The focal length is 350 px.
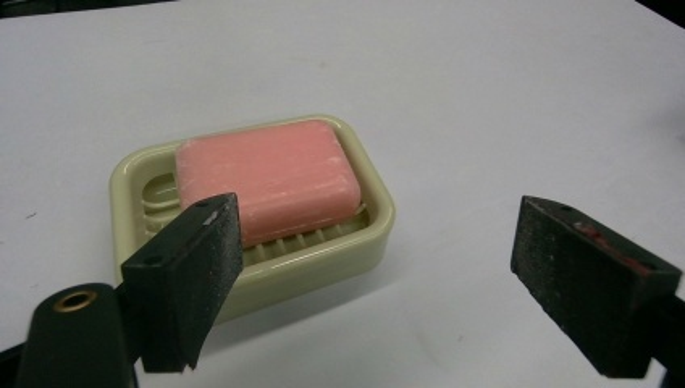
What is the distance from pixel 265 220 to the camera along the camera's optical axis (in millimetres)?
147

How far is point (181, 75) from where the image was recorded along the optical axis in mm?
248

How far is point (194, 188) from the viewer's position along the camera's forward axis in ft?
0.474

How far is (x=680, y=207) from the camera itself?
23.7cm

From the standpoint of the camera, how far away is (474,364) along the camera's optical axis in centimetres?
16.3

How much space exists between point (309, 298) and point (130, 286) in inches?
4.56

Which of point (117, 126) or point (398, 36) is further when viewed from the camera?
point (398, 36)

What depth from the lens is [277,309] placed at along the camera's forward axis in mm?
166

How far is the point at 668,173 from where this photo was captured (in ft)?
0.832

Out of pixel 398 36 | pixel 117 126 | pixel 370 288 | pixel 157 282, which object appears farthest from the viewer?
pixel 398 36

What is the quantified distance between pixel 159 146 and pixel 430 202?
15.2cm

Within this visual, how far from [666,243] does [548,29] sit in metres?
0.240

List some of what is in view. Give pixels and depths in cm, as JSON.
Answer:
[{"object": "pale cream soap dish", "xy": [323, 264], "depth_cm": 15.5}]

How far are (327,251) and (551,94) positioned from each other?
0.829ft

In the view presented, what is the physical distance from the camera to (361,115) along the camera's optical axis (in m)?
0.247

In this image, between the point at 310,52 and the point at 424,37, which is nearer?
the point at 310,52

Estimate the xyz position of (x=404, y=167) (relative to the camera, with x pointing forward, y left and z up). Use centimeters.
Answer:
(22.6, -4.0, 1.7)

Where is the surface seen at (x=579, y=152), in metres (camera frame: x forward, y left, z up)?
(0.255, -0.173, 0.030)
